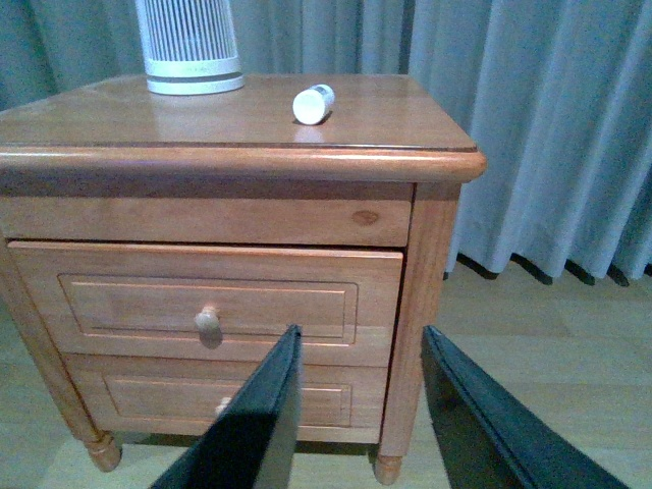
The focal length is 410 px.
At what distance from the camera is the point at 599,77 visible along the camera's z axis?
77.0cm

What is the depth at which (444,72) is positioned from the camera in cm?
79.3

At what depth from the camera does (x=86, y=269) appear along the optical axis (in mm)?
390

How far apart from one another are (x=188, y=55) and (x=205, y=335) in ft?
1.12

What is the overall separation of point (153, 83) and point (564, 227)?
887mm

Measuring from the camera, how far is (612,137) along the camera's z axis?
0.82 meters

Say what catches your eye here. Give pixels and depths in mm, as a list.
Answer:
- drawer [122,306]: 413 mm
- medicine bottle [315,102]: 358 mm
- nightstand [438,265]: 371 mm

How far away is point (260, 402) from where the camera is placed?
0.233 feet

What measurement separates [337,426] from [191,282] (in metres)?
0.27

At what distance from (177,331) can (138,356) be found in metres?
0.07

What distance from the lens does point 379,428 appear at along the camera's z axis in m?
0.51

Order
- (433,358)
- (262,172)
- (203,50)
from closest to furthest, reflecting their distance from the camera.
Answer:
(433,358)
(262,172)
(203,50)

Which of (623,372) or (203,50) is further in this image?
(623,372)

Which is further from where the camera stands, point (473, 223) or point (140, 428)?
point (473, 223)

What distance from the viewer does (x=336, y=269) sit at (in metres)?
0.38

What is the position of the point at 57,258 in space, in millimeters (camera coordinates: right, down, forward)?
(-257, 9, 384)

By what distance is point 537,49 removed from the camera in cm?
75.1

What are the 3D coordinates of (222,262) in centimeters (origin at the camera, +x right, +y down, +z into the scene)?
(-9.6, 1.2, 37.6)
